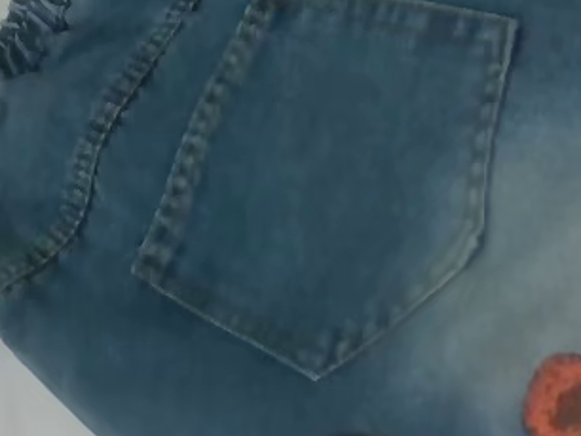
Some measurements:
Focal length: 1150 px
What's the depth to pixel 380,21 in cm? Roughly 38 centimeters from the viewpoint.
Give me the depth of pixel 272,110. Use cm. 40 centimeters, roughly.
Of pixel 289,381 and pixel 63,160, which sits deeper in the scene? Pixel 63,160, I'd say.
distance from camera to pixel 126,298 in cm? 42 centimeters, roughly.
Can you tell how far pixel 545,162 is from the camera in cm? The camera is 33 centimeters from pixel 545,162.
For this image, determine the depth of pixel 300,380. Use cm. The depth is 36 centimeters.
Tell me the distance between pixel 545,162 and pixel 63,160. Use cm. The distance is about 21 centimeters.
